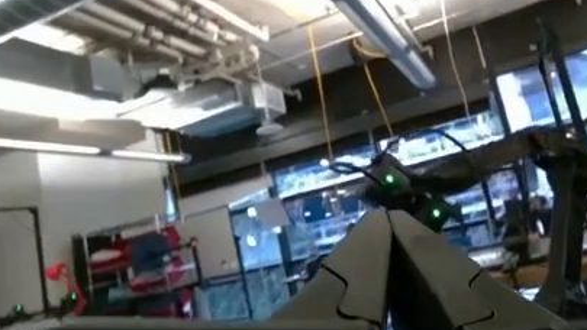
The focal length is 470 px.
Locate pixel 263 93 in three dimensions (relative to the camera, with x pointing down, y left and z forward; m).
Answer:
(-0.762, 0.308, 5.028)

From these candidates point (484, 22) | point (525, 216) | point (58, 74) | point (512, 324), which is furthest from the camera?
point (484, 22)

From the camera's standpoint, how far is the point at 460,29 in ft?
15.71

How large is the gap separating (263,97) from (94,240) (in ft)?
7.11

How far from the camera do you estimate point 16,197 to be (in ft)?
15.46

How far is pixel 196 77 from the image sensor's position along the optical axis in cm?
446.9

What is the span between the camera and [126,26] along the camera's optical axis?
384.8 cm

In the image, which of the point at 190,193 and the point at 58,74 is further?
the point at 190,193

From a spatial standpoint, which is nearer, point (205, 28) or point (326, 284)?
point (326, 284)

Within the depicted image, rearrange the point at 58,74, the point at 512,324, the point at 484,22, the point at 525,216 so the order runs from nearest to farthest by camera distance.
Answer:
the point at 512,324, the point at 525,216, the point at 58,74, the point at 484,22

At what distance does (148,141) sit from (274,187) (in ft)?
4.88

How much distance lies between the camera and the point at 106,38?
3971mm

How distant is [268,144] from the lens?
5.29 meters

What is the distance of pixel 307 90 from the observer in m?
5.33

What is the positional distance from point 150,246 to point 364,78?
276.3cm

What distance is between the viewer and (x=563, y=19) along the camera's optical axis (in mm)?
4398

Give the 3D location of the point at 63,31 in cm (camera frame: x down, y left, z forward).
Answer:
(-103.1, 175.3, 376.7)

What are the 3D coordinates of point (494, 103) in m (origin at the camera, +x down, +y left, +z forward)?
(-0.617, -2.023, 4.502)

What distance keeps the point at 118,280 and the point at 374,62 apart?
132.03 inches

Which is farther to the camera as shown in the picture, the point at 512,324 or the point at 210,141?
the point at 210,141

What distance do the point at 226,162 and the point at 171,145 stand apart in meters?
0.69

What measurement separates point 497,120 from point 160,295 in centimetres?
352.9

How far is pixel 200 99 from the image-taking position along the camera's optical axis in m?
4.79
